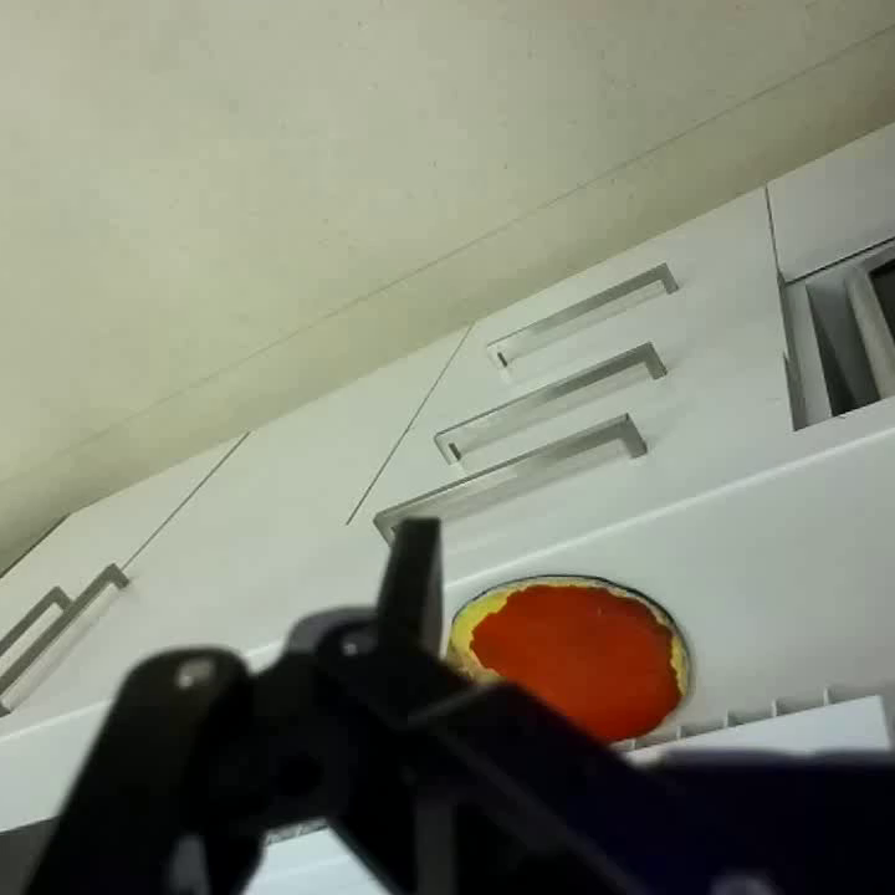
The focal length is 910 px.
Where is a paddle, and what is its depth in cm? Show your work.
Pixel: (577, 658)
Edges: (477, 596), (685, 698)
Size in pixels = √((685 − 477)² + (698 − 596)²) = 232 px
True size ≈ 16.2 cm
Depth = focal length × true size ÷ size in pixels = 910 × 16.2 ÷ 232 = 63.5 cm
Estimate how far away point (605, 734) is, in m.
0.66
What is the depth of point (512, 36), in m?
1.31
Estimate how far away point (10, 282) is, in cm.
168.9
